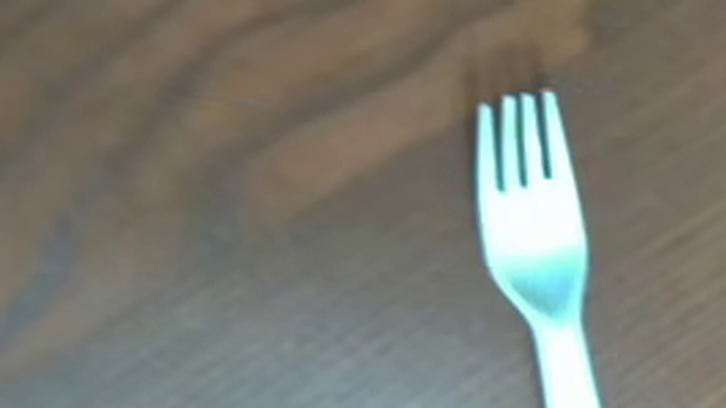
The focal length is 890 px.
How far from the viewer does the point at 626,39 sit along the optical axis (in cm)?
21.7

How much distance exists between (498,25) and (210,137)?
2.92 inches

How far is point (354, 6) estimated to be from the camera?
0.21 meters

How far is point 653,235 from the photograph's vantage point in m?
0.23

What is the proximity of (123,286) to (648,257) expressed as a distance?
0.433ft

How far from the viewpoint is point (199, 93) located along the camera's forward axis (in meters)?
0.21

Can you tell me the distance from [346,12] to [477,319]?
83 millimetres

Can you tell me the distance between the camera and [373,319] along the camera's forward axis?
222 mm

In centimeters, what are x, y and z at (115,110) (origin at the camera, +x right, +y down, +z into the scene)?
(-5.7, -2.2, 21.0)

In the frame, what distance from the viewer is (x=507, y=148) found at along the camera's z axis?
21.2 centimetres

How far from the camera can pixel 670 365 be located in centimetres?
23.0

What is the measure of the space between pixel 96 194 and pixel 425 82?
0.08m

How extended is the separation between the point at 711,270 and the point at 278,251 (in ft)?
0.37

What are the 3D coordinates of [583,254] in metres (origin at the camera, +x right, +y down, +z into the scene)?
(0.055, 0.013, 0.217)

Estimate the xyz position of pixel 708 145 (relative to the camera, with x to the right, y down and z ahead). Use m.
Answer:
(0.090, -0.015, 0.222)

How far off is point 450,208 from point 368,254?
23 millimetres

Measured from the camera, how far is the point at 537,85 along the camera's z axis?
0.712ft

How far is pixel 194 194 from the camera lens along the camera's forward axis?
0.21 metres
